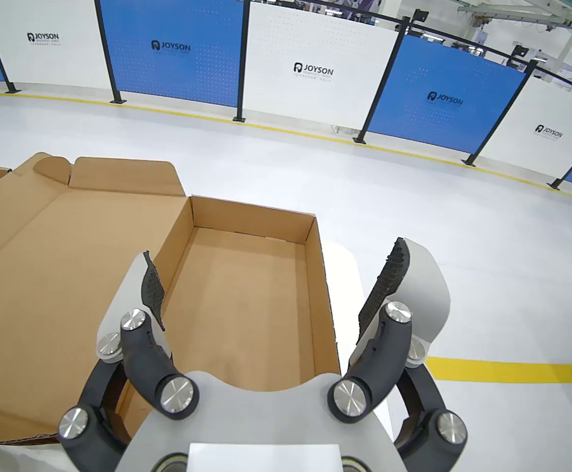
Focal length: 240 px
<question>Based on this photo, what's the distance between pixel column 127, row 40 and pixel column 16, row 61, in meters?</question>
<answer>About 1.268 meters apart.</answer>
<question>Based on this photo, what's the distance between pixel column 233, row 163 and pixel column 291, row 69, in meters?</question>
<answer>About 1.239 meters apart.</answer>
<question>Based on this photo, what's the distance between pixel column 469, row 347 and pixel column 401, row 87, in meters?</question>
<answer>About 2.425 meters apart.</answer>
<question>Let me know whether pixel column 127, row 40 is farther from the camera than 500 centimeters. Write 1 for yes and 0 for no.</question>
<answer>0</answer>
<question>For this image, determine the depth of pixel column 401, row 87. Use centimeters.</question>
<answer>That's 243.4 centimeters.</answer>
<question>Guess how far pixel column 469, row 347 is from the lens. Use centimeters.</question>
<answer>Roughly 116.4 centimeters.</answer>
